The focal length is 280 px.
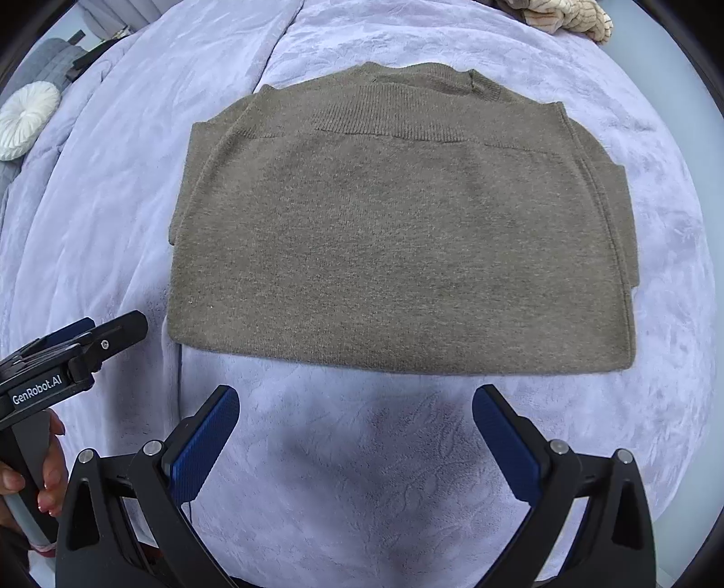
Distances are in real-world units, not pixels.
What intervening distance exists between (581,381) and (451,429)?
0.400 feet

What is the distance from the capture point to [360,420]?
0.639ft

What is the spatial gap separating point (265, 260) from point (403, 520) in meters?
0.234

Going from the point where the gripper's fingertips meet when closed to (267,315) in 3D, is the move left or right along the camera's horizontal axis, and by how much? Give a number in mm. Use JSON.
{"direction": "left", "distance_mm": 66}

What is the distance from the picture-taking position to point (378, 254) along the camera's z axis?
7.71 inches

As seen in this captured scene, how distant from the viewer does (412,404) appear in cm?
19.2

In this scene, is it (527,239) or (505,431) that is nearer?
(505,431)

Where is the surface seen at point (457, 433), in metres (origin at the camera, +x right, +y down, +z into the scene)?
(0.075, 0.092, 0.185)

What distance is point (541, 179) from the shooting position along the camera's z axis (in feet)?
0.623

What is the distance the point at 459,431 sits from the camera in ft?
0.607

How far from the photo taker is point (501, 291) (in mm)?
185

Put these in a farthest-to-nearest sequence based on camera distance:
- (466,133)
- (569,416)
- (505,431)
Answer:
(466,133) → (569,416) → (505,431)

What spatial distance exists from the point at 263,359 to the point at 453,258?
0.531 feet

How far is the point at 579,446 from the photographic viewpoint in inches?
6.31

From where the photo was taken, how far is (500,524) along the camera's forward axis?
16.6 centimetres

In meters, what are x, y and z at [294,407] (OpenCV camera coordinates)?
(-0.046, 0.074, 0.201)

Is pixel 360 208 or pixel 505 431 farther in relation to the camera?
pixel 360 208

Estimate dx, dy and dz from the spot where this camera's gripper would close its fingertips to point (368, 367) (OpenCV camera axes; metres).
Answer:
(0.008, 0.003, 0.060)

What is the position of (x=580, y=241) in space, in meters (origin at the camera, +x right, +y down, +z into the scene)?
(0.197, -0.060, 0.182)

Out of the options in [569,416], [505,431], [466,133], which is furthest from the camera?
[466,133]

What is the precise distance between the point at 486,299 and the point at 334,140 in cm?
17.7

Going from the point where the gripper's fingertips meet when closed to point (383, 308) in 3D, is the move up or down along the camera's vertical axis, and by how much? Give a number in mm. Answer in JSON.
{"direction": "up", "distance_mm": 38}

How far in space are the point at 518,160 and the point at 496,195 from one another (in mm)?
52

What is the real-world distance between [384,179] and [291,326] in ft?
0.436

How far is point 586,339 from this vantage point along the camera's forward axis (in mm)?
172

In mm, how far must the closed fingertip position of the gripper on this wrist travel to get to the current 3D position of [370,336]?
64
